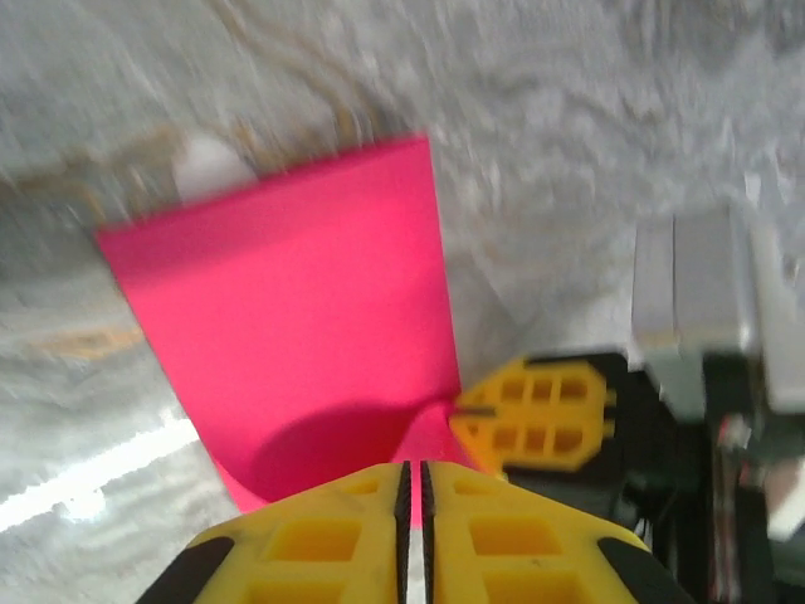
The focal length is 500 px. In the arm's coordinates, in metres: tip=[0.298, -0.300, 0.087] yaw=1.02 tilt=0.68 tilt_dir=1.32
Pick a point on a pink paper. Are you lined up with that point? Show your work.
Pink paper: pixel (289, 301)
Spot straight below the gripper: (269, 370)
Error right in the image ≈ 0.008 m
Error up in the image ≈ 0.020 m
Image right, in the arm's axes = (cos(yaw), sin(yaw)) = (cos(1.02), sin(1.02)) = (0.523, 0.852)
Image up, in the arm's axes = (-sin(yaw), cos(yaw)) = (-0.852, 0.523)
Move = error right × image right + error up × image up = 0.008 × (0.523, 0.852) + 0.020 × (-0.852, 0.523) = (-0.013, 0.017) m
New position = tip + move = (0.298, -0.300) + (-0.013, 0.017) = (0.285, -0.283) m
Length of the move = √((-0.013)² + 0.017²) = 0.021 m
Lined up (within 0.02 m)? 0.021 ≥ 0.02, so no
